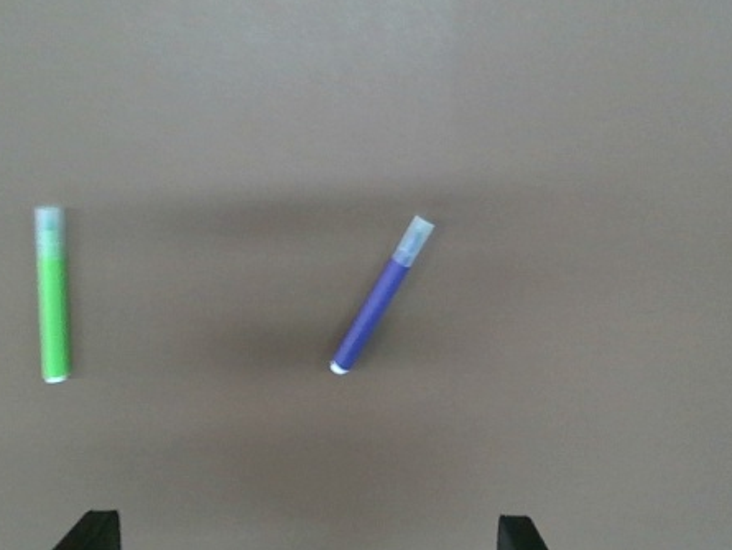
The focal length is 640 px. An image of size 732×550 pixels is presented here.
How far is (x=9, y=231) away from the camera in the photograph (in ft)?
1.45

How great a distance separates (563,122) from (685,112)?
8.5 centimetres

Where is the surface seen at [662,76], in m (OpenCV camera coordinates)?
(0.200, -0.134, 0.436)

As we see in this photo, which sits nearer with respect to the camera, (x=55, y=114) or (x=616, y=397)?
(x=55, y=114)

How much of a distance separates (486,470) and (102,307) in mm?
325

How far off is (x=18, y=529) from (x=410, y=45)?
0.49 meters

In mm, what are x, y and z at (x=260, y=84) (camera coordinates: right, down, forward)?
(-70, -126, 423)

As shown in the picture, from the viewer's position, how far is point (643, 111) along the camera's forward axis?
442 mm

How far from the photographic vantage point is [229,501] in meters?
0.51

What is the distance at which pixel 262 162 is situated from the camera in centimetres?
43.8

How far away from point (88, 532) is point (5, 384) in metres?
0.41

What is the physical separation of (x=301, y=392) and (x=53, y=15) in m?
0.31

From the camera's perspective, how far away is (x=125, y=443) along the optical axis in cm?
49.4

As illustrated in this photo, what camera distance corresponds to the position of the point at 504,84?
43.2cm

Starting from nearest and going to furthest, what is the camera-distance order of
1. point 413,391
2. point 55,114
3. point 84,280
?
point 55,114 → point 84,280 → point 413,391

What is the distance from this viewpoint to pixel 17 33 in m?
0.41

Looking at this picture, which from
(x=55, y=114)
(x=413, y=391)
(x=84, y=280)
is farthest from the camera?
(x=413, y=391)

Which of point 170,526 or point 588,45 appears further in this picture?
point 170,526

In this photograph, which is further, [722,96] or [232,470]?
[232,470]

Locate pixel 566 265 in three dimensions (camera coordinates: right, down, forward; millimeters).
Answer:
(147, -7, 471)

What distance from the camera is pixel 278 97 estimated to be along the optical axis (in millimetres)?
426

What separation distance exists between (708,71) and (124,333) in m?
0.45

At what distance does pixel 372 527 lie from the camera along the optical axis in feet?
1.73
